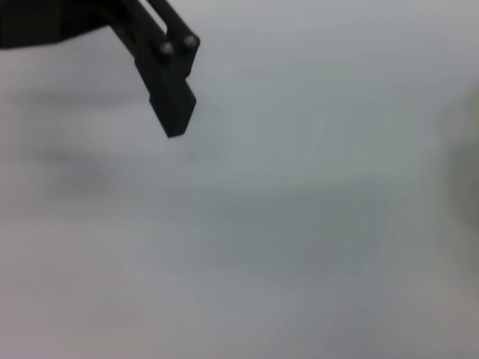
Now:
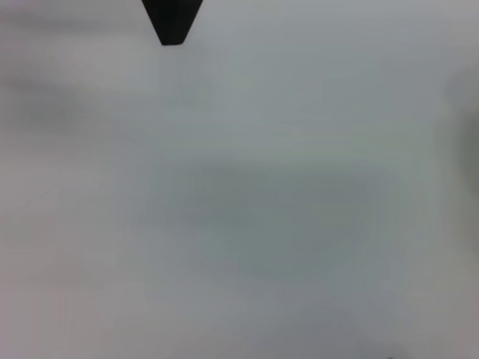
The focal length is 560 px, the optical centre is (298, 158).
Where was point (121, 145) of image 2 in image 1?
[141, 204]
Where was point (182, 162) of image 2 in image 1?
[195, 215]
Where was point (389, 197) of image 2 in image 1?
[383, 229]
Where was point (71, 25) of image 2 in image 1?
[94, 98]
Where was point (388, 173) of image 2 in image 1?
[382, 207]
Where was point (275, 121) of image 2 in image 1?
[276, 167]
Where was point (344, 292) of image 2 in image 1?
[342, 322]
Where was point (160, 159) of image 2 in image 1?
[175, 213]
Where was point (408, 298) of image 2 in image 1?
[401, 323]
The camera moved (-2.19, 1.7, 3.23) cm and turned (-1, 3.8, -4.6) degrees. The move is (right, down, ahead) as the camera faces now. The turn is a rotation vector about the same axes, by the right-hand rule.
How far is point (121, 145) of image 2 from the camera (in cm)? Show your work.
Match in image 1: (141, 204)
Lens distortion: small
With the camera's turn undone = (141, 204) rotated by (1, -3.8, 4.6) degrees = (97, 181)
Shift in y = 181 − 145 = 36 px
Pixels from centre = 181 − 158 = 23 px
Depth = (focal length × move down − pixels from centre × move ahead) ÷ shift = (560 × 1.7 − 23 × 3.23) ÷ 36 = (952 − 74.29) ÷ 36 = 877.71 ÷ 36 = 24.4 cm
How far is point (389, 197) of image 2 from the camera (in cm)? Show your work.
Match in image 1: (383, 229)
Lens distortion: small
With the camera's turn undone = (383, 229) rotated by (1, -3.8, 4.6) degrees = (340, 224)
Shift in x = 340 − 389 = -49 px
Pixels from centre = 340 − 298 = 42 px
Depth = (focal length × move right − pixels from centre × move ahead) ÷ shift = (560 × (-2.19) − 42 × 3.23) ÷ (-49) = (-1226.4 − 135.66) ÷ (-49) = -1362.06 ÷ (-49) = 27.8 cm
